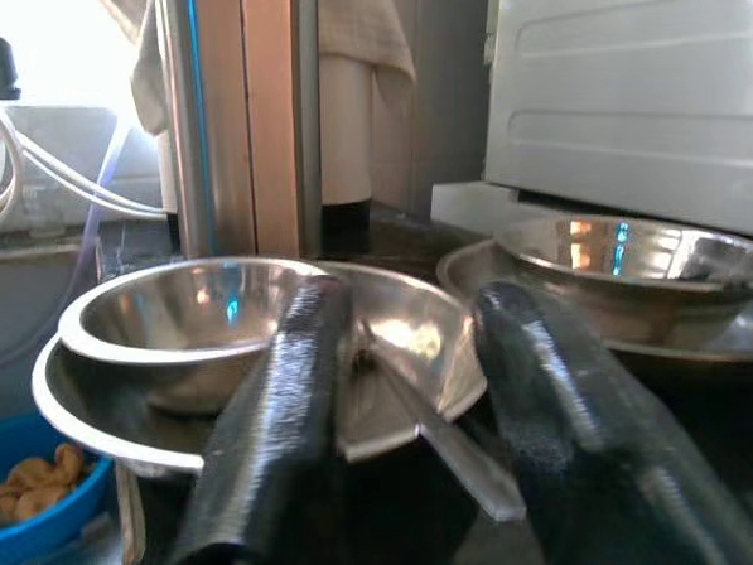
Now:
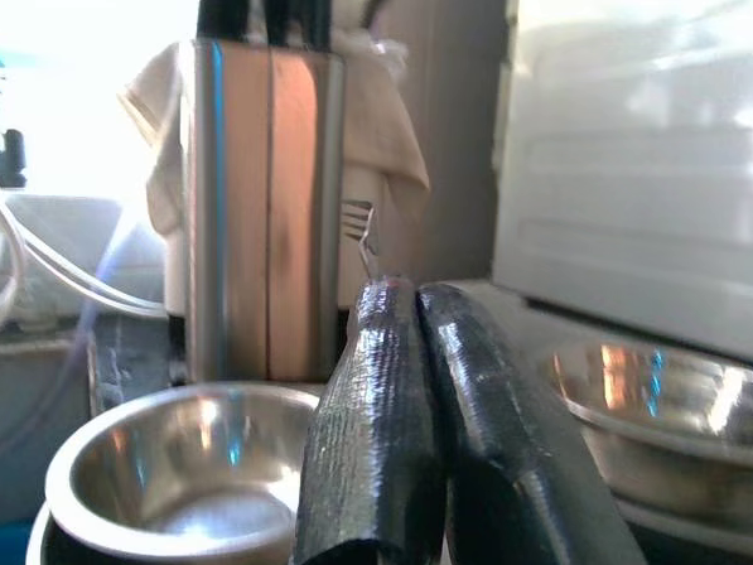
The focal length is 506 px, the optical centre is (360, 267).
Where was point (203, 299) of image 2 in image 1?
[195, 190]
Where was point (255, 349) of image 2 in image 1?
[244, 233]
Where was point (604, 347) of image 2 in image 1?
[574, 222]
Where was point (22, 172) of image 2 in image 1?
[15, 84]
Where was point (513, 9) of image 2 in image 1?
out of view
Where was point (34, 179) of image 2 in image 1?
[25, 89]
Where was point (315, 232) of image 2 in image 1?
[298, 120]
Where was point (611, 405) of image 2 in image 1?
[576, 267]
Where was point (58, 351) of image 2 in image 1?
[68, 253]
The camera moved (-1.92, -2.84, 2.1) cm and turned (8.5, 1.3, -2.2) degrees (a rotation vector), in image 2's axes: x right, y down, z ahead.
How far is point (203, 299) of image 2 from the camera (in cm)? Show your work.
Same point in image 1: (195, 190)
Lens distortion: small
Without the rotation = (195, 190) rotated by (-8.5, -1.3, 2.2) degrees = (186, 259)
Parallax in y = 259 - 299 = -40 px
Pixels from centre = 259 - 267 = -8 px
Depth = (focal length × move down - pixels from centre × move ahead) / parallax = (506 × (-2.84) - (-8) × 2.1) / (-40) = (-1437.04 - (-16.8)) / (-40) = -1420.24 / (-40) = 35.5 cm
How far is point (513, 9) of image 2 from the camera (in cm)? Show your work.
Same point in image 1: out of view, so can't triangulate
Depth by eye ≈ 55.3 cm
